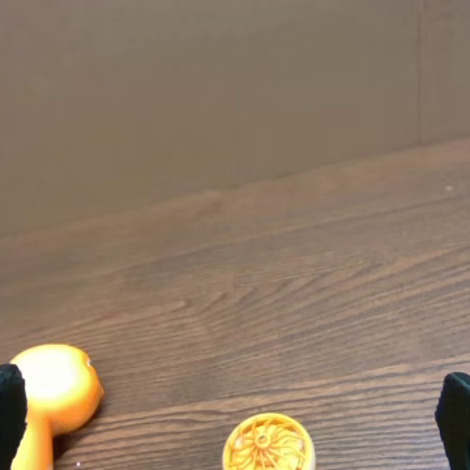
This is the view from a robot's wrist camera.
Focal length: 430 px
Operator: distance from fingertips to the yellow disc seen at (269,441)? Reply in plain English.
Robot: Looks like 16.5 centimetres.
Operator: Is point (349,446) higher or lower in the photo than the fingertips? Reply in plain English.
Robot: In the photo, point (349,446) appears lower than the fingertips.
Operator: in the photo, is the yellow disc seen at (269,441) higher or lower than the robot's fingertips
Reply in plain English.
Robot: In the photo, the yellow disc seen at (269,441) appears lower than the robot's fingertips.
